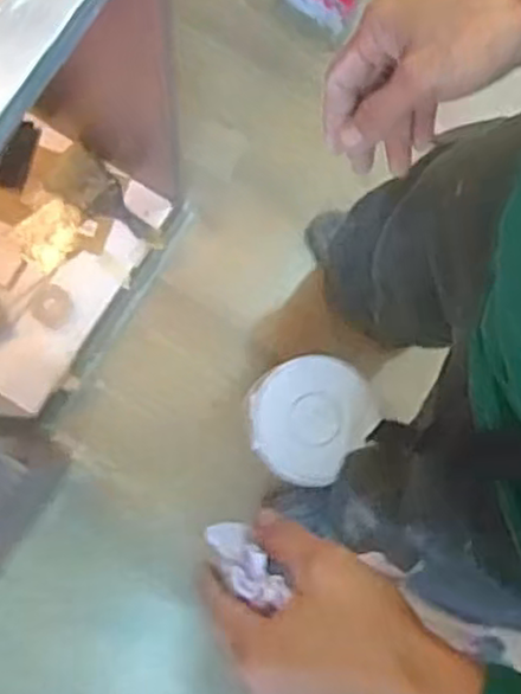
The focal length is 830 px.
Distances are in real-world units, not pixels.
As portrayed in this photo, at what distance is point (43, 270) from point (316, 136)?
0.55 meters

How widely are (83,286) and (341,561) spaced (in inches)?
38.10

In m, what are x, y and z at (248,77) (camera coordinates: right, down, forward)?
(-0.024, -0.497, 1.486)

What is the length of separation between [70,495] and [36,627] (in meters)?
0.20

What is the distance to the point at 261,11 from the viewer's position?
1480 millimetres

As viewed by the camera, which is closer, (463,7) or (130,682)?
(463,7)

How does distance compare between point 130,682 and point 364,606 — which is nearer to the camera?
point 364,606

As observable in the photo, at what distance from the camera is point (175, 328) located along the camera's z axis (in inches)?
55.67

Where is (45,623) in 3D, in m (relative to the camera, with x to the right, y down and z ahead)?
(-0.331, 0.416, 1.319)

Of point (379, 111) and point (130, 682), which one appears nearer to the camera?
point (379, 111)

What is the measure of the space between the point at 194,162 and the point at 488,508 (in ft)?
3.45

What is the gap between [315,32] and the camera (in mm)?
1502

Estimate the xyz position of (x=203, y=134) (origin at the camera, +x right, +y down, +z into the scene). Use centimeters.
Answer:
(-10.4, -38.5, 146.3)

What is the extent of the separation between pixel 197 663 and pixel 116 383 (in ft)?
1.47

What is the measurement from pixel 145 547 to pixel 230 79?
0.82 m

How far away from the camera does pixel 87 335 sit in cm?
132.1

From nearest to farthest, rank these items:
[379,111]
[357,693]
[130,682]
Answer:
[357,693] < [379,111] < [130,682]

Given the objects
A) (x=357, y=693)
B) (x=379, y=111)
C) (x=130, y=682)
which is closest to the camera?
(x=357, y=693)

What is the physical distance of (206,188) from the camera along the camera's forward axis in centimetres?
146.6

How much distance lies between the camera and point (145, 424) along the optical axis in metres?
1.39

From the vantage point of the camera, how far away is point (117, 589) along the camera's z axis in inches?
52.76

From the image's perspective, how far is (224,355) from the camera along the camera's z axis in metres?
1.43

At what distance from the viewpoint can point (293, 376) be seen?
1.19 metres
